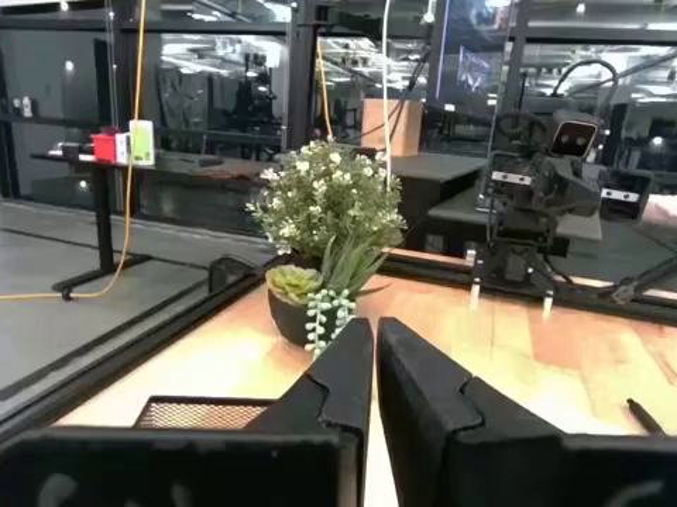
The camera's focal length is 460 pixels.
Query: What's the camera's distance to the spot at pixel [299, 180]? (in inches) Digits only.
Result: 21.7
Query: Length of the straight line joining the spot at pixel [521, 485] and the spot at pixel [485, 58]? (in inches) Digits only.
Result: 48.0
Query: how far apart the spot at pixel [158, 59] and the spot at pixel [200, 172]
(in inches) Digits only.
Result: 78.5
